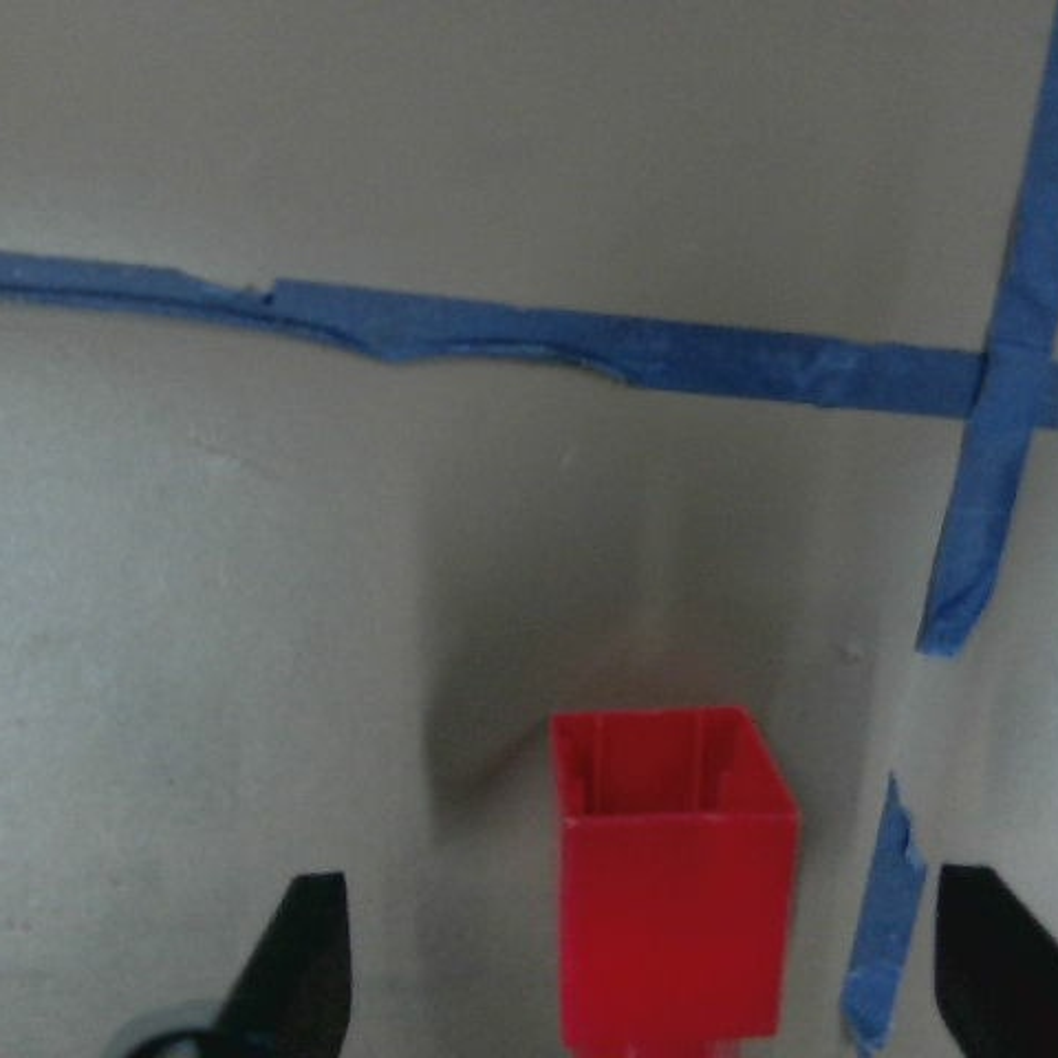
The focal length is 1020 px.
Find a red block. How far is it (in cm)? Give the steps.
Pixel: (686, 986)
Edges: (562, 888), (791, 879)
Apparent span = √((791 − 562)² + (888 − 879)²) = 229 px
Actual span ≈ 3.1 cm
Depth = focal length × actual span ÷ apparent span = 1020 × 3.1 ÷ 229 = 13.8 cm
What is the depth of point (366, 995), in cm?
17.4
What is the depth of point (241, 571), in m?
0.15
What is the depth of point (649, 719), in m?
0.16
